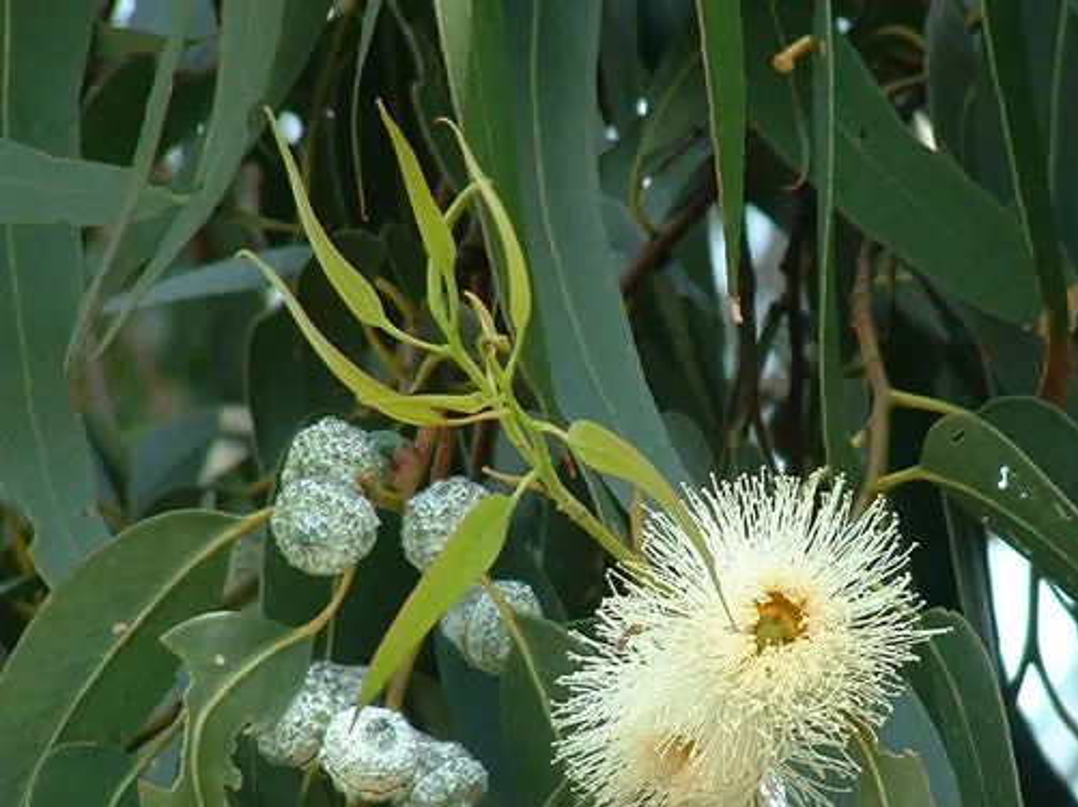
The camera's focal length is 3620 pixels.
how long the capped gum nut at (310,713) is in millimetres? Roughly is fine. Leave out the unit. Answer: 17
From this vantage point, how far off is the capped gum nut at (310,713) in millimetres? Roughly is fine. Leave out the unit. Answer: 478
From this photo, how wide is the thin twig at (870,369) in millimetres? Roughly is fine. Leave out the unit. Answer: 3
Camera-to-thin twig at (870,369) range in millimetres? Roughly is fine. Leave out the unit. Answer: 539
